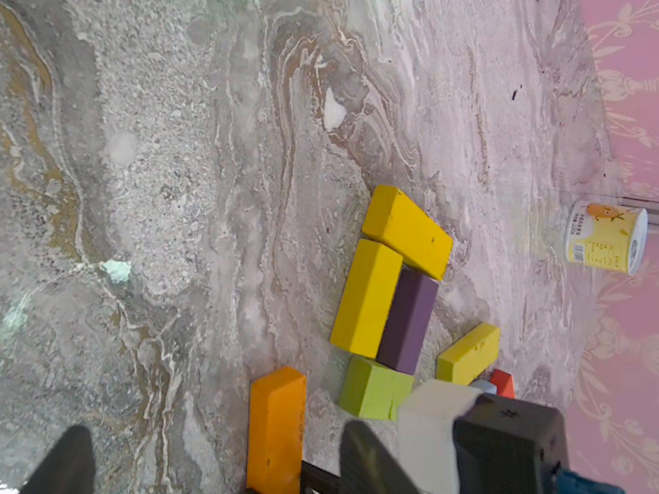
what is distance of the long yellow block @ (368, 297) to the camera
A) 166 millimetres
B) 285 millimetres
B
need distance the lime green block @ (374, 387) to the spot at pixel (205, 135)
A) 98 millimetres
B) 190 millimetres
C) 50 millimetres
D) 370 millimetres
B
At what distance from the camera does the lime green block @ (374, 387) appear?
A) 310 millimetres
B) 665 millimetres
A
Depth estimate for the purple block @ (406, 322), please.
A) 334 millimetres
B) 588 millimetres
A
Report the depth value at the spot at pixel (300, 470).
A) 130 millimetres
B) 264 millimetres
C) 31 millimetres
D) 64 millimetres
B
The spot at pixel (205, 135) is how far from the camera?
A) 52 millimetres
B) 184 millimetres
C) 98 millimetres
B
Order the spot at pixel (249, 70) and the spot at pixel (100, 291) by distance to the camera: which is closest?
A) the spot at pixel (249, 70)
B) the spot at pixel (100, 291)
B
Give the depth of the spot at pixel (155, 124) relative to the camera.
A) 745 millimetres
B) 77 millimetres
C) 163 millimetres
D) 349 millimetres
C
